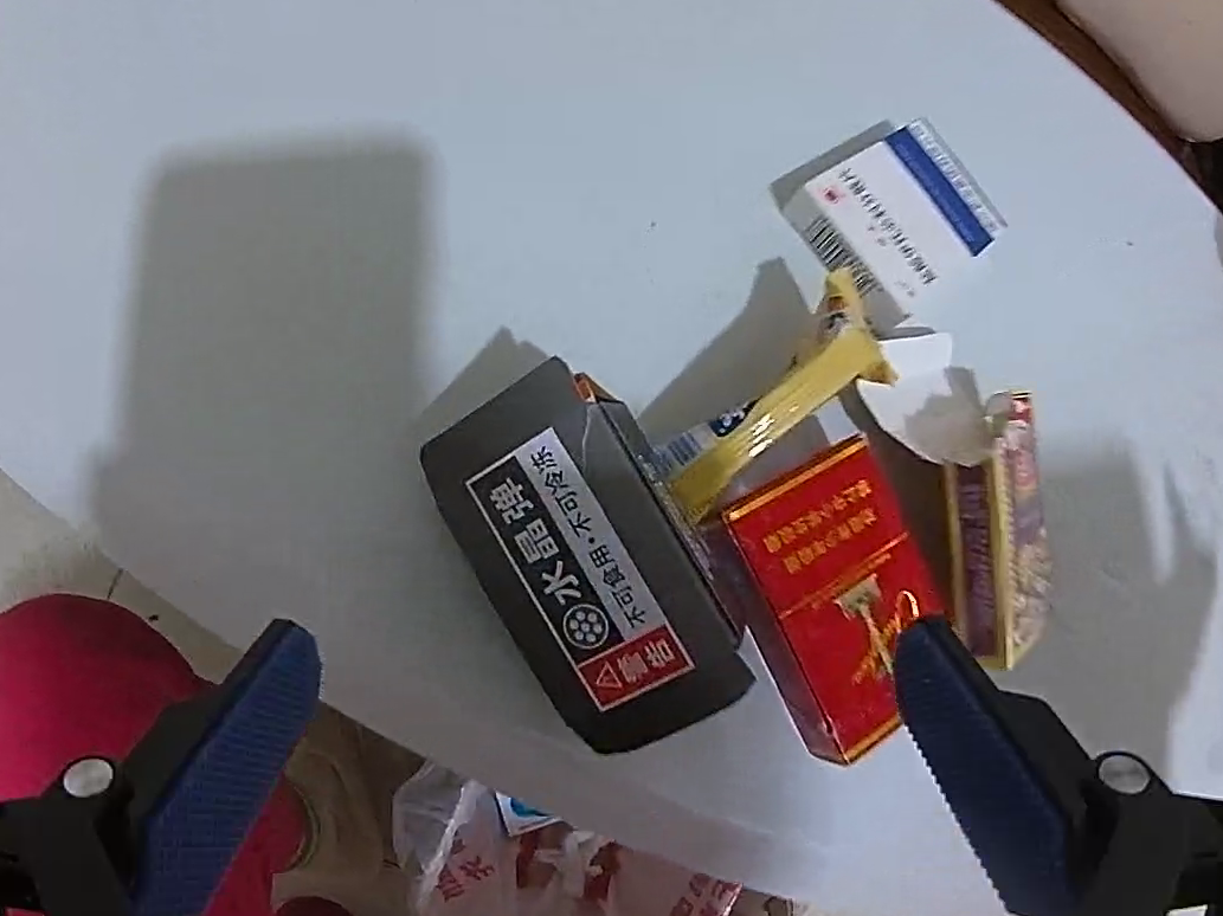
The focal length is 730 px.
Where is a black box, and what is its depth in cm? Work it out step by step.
Location: (581, 589)
Opposite edges: (495, 394), (687, 728)
Size in pixels = √((687 - 495)² + (728 - 394)²) = 385 px
Actual size ≈ 9.7 cm
Distance from the camera = focal length × actual size / size in pixels = 730 × 9.7 / 385 = 18.4 cm
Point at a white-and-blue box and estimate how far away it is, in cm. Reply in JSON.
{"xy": [895, 205], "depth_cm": 25.0}
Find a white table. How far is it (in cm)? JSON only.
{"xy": [328, 15], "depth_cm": 23.8}
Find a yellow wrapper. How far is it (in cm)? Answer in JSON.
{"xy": [784, 410], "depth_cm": 19.4}
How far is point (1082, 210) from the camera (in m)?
0.32
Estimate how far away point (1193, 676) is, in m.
0.26
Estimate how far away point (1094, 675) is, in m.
0.24
